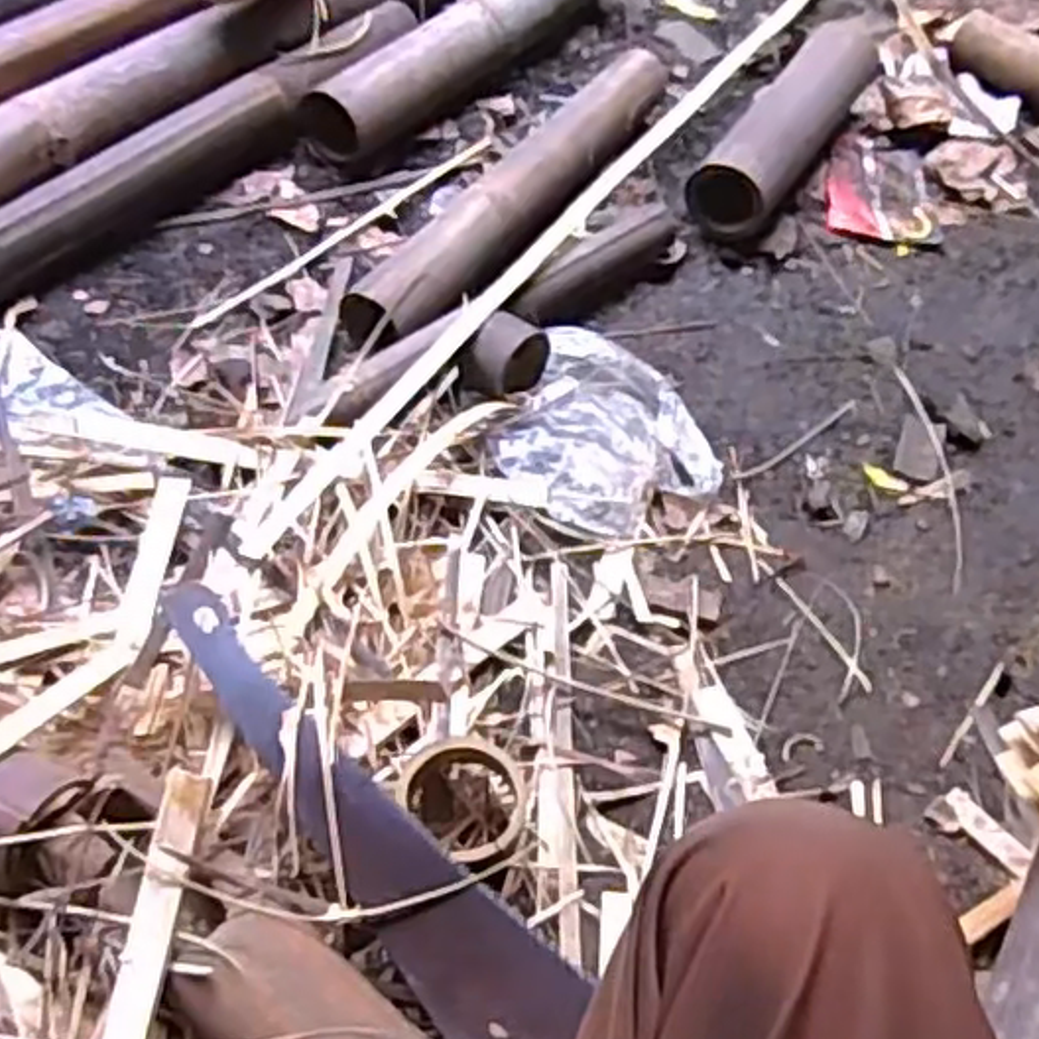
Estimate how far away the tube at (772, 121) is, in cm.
123.1
